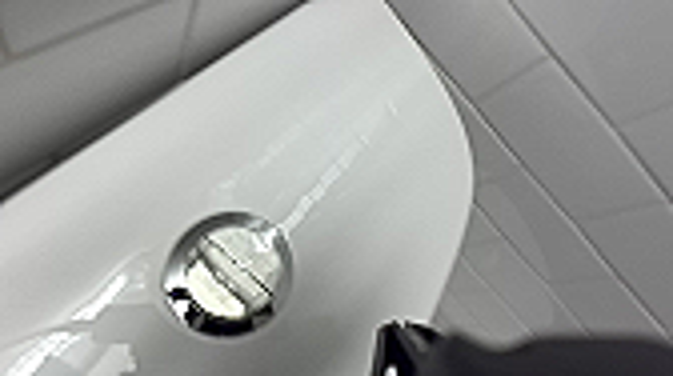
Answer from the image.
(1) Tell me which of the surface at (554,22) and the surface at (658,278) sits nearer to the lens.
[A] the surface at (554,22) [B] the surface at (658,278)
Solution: [A] the surface at (554,22)
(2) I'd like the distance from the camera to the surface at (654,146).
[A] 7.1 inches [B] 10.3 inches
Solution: [B] 10.3 inches
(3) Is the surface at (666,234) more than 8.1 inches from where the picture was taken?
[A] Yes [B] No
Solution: [A] Yes
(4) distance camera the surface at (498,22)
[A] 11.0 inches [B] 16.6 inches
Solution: [A] 11.0 inches
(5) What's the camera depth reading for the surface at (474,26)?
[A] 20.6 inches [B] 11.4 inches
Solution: [B] 11.4 inches
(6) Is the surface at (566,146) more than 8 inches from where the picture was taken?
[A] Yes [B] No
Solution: [A] Yes
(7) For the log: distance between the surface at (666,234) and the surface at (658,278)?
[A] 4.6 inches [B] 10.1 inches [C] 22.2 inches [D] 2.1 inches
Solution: [D] 2.1 inches
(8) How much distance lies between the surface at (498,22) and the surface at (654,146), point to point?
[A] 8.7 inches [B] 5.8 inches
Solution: [B] 5.8 inches
